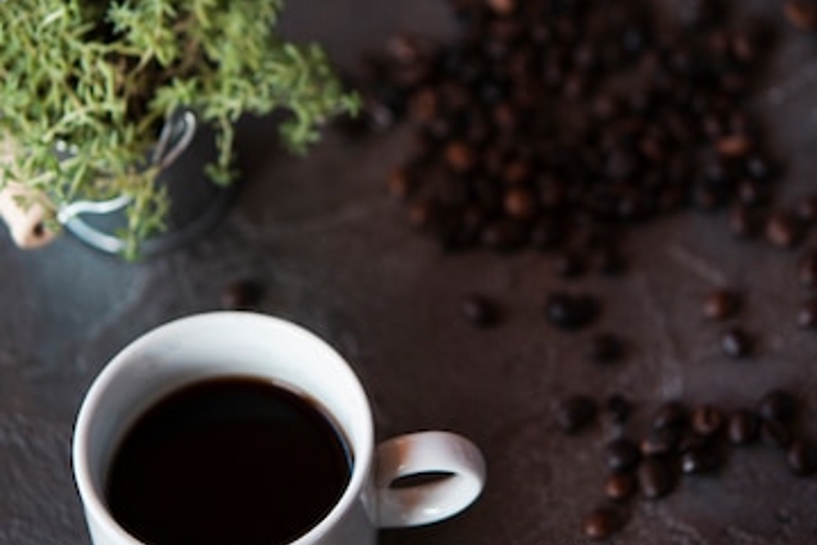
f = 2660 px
Looking through the camera, the black coffee in cup is about 59.0 centimeters away.
